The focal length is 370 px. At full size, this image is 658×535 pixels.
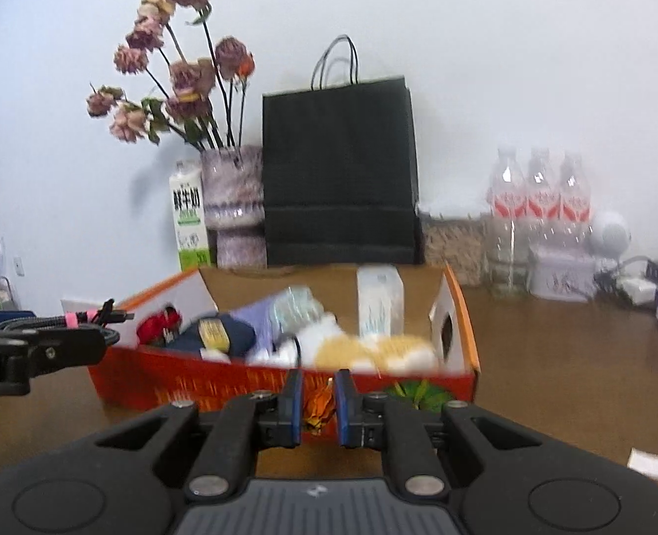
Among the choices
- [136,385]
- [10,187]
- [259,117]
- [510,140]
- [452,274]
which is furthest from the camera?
[10,187]

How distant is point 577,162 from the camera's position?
503mm

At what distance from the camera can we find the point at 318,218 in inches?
23.60

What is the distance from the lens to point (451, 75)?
0.563 metres

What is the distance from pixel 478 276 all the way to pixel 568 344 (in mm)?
215

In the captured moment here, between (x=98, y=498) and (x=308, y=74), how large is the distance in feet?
2.382

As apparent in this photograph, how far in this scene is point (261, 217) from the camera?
65.5 cm

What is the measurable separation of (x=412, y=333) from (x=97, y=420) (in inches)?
13.59

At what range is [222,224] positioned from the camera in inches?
25.46

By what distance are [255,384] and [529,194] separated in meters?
0.530

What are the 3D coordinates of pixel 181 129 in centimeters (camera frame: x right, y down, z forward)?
(-28.1, -26.9, 63.3)

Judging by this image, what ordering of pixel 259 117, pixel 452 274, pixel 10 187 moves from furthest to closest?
pixel 10 187 → pixel 259 117 → pixel 452 274

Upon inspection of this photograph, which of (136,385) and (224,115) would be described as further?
(224,115)

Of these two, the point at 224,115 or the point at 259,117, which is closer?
the point at 224,115

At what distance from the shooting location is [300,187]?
59.9 cm

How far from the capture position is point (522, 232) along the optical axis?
1.692 feet

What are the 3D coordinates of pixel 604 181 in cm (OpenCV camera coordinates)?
(50.1, -16.5, 51.6)

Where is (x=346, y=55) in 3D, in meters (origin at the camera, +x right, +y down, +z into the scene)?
(0.036, -0.401, 0.612)

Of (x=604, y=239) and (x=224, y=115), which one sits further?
(x=224, y=115)

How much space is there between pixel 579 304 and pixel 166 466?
562 mm

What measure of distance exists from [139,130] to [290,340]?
1.655 ft

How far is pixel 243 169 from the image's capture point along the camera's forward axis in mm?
624

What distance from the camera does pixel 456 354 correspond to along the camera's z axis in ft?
0.846
